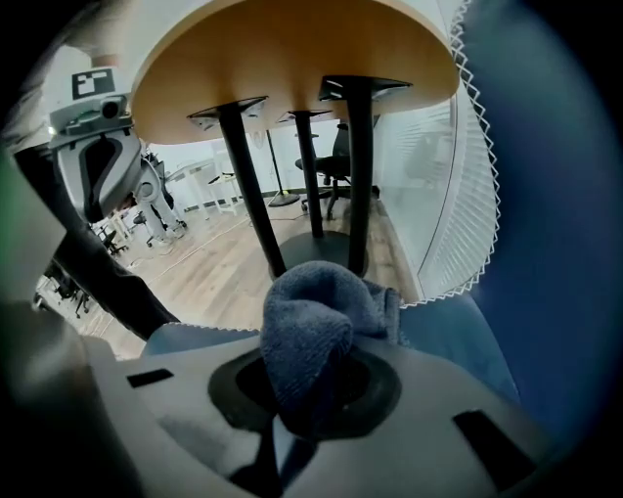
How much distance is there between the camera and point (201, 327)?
0.126m

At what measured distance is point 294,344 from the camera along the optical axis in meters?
0.070

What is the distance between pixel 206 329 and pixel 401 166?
1.118 meters

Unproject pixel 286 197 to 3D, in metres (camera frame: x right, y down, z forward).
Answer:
(-0.306, -0.627, 1.718)

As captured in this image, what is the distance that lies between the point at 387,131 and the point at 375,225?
80.5 cm

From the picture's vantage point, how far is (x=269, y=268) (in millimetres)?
816

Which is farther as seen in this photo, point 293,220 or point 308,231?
point 293,220

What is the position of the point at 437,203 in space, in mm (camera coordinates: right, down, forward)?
(466, -173, 438)

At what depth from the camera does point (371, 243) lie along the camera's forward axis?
86.0 centimetres

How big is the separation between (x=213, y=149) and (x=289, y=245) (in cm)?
134.1

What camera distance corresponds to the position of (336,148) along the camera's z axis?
1306 mm

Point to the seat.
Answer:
(467,340)

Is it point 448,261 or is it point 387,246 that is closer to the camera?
point 448,261

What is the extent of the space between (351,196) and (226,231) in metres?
1.255

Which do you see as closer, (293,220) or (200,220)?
(293,220)

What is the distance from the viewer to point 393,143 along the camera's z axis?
0.873m

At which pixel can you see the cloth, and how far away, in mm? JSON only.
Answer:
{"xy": [311, 331], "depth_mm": 72}

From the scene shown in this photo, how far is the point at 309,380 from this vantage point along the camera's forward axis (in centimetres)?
6.3

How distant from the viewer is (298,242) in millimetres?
966
